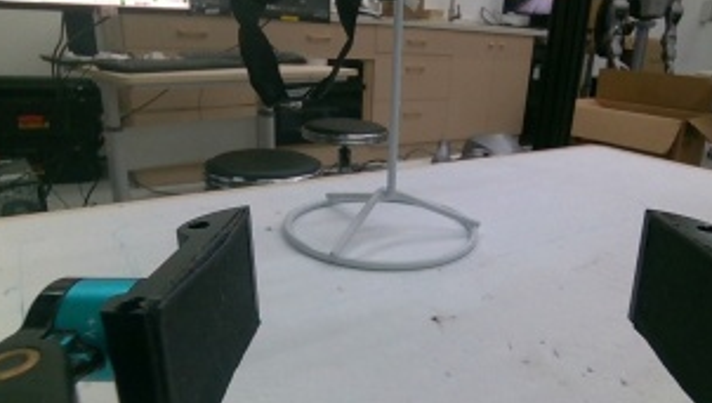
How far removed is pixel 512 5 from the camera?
141.06 inches

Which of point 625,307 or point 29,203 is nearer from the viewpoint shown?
point 625,307

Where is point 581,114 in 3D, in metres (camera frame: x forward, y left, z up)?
(2.061, -0.934, 0.361)

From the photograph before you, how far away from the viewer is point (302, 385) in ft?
0.679

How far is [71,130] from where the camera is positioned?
8.334ft

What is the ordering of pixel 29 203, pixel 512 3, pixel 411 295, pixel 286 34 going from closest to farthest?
pixel 411 295, pixel 29 203, pixel 286 34, pixel 512 3

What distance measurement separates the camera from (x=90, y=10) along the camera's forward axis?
155.2 cm

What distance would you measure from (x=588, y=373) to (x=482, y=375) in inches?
1.90

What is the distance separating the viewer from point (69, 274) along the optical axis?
29.6 centimetres

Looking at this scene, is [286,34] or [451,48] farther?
[451,48]

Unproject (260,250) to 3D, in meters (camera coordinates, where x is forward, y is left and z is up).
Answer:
(0.333, 0.060, -0.032)

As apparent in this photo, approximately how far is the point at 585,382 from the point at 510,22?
381.5 centimetres

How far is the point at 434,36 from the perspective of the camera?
3014 millimetres

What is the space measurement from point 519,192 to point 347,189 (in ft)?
0.527

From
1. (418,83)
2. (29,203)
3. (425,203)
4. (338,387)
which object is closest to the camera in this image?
(338,387)

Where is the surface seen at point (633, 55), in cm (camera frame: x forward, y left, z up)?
(324.1, -181.9, 96.0)

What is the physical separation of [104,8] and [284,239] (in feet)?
4.974

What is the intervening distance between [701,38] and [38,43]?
433.6 cm

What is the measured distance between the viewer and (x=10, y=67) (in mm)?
2679

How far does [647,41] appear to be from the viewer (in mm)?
3162

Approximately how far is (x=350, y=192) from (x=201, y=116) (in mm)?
2203

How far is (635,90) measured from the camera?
6.851 feet

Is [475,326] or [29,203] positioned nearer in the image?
[475,326]
